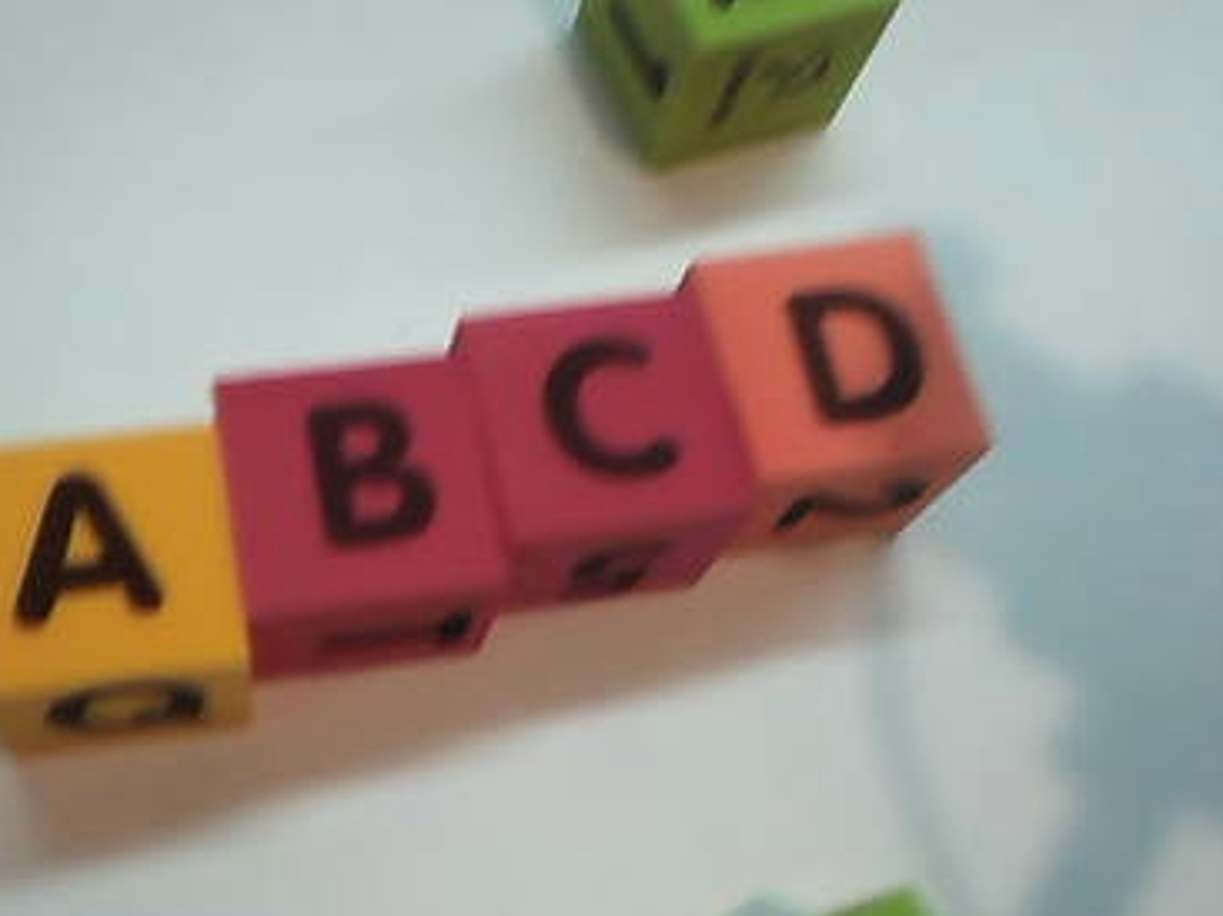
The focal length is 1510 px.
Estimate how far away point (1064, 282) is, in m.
0.380
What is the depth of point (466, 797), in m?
0.319
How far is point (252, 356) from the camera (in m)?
0.353
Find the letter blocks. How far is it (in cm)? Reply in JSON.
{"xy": [476, 503], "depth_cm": 28.9}
